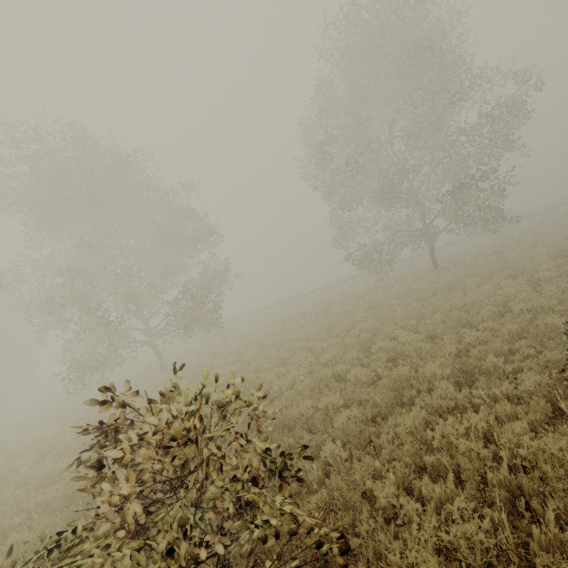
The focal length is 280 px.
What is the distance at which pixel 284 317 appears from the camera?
23.8m

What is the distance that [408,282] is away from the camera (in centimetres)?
1973

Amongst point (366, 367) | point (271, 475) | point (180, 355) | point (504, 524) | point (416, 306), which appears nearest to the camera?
point (271, 475)

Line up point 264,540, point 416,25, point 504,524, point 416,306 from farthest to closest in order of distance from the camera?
point 416,25
point 416,306
point 504,524
point 264,540

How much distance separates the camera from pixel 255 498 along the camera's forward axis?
100.0 inches

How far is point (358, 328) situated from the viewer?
1321 cm

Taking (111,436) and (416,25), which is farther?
(416,25)

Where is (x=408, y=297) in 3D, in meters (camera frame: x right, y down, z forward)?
(6.96, 0.77, 15.86)

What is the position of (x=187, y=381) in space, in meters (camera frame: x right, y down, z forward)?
(-5.07, 5.12, 14.96)

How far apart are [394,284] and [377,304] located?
5.79 meters

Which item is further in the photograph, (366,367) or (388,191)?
(388,191)

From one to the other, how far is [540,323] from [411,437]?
5326 millimetres

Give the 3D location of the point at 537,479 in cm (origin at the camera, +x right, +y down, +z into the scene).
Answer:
(327, 252, 366)

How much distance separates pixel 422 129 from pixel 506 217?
9.08m

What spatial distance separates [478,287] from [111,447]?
50.2 ft

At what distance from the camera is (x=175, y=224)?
20.8 m

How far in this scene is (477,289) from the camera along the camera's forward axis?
12562mm

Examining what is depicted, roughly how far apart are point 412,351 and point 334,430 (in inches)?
128

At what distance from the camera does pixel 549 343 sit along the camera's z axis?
6.33 metres

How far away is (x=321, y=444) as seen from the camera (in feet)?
19.4

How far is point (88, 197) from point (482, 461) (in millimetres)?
21996

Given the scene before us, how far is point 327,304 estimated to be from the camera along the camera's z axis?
2273 centimetres

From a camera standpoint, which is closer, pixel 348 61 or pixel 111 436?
pixel 111 436
